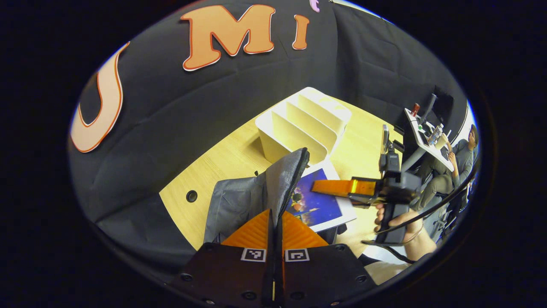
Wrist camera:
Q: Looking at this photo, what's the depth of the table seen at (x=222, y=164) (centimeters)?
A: Approx. 55.6 centimeters
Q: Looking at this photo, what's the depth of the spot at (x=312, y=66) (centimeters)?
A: Approx. 72.7 centimeters
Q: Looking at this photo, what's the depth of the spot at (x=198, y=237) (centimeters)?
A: Approx. 36.2 centimeters
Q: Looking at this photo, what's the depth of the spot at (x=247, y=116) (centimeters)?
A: Approx. 67.2 centimeters
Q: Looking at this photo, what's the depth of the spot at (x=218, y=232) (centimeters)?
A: Approx. 33.7 centimeters
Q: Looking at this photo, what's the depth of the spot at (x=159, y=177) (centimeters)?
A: Approx. 42.7 centimeters
